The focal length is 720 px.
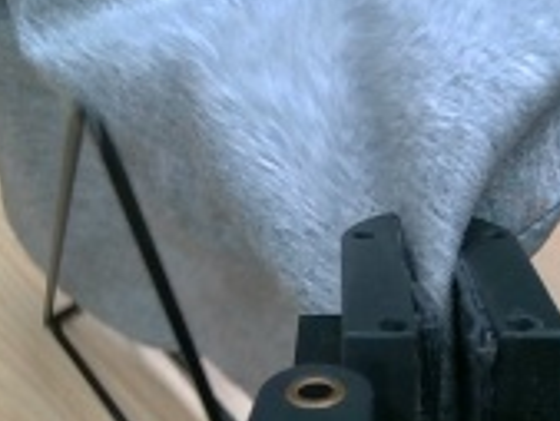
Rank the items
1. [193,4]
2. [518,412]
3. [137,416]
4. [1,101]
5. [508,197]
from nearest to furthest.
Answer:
[518,412], [508,197], [193,4], [1,101], [137,416]

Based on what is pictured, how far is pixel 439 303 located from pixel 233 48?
0.073 meters

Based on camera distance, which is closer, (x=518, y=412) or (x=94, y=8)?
(x=518, y=412)

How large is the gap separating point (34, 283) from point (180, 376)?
8.0 cm

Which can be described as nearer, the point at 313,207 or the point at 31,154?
the point at 313,207

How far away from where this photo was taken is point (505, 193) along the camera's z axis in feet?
0.363

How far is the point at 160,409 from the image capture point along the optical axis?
28.4 cm

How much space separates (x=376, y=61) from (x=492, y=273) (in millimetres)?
51

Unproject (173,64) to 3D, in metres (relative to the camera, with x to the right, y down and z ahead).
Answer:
(-0.021, -0.029, 0.148)

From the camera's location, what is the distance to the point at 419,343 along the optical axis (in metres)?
0.080

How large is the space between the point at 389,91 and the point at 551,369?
57 mm

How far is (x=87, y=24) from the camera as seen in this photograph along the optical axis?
16.8 cm

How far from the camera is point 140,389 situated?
29.0cm

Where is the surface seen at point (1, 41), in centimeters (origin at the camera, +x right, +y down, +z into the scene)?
(-6.9, -4.2, 19.0)

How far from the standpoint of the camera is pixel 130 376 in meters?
0.293

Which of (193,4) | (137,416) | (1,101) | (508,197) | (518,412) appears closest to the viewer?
(518,412)

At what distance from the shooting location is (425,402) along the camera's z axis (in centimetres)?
8.8

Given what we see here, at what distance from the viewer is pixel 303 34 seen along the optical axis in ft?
0.468

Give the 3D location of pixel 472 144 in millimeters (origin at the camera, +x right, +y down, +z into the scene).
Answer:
(27, -9, 98)

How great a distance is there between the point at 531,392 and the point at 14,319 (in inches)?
10.83

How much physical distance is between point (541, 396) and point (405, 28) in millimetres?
72

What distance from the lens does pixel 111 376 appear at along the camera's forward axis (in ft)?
0.963

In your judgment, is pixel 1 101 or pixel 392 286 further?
pixel 1 101
